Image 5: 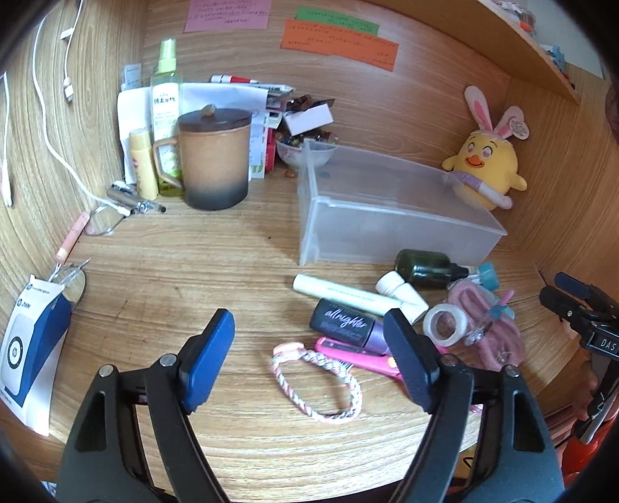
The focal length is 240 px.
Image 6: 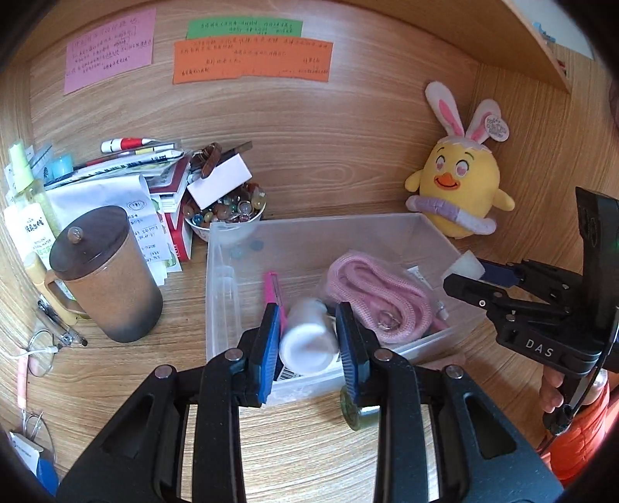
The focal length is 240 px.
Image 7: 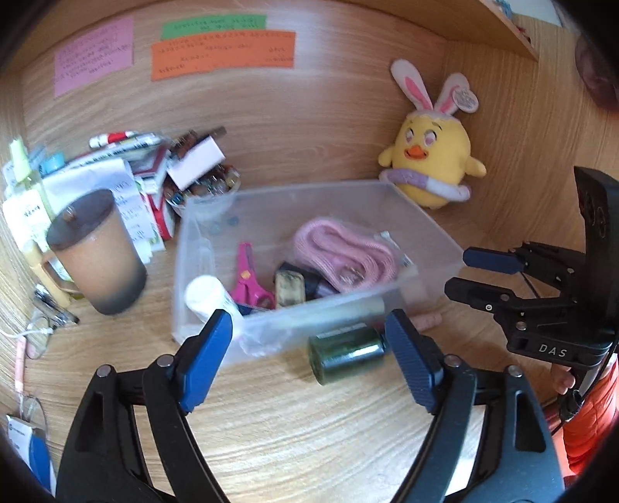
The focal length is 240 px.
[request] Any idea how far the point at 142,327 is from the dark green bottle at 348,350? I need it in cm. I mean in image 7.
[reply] Around 20.2 centimeters
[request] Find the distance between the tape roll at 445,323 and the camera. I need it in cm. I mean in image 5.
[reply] Around 20.3 centimeters
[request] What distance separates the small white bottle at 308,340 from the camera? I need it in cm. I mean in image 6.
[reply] Around 10.5 centimeters
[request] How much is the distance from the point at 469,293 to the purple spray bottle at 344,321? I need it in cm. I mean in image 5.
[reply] Around 15.8 centimeters
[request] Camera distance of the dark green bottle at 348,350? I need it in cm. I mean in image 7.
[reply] Around 16.4 centimeters
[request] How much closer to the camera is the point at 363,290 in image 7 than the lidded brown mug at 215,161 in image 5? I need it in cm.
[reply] 7.0 centimeters
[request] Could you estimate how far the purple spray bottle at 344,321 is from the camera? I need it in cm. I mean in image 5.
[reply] Around 15.9 centimeters
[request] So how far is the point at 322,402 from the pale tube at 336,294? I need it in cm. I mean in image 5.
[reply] Around 8.7 centimeters
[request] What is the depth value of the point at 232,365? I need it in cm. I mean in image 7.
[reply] Around 18.0 centimeters
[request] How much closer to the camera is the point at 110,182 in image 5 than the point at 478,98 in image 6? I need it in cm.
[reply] 4.2 centimeters
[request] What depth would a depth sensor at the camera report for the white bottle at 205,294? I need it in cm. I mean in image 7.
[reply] Around 14.8 centimeters
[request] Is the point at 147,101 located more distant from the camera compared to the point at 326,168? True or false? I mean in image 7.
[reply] False
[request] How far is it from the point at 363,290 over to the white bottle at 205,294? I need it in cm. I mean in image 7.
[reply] Around 10.8 centimeters
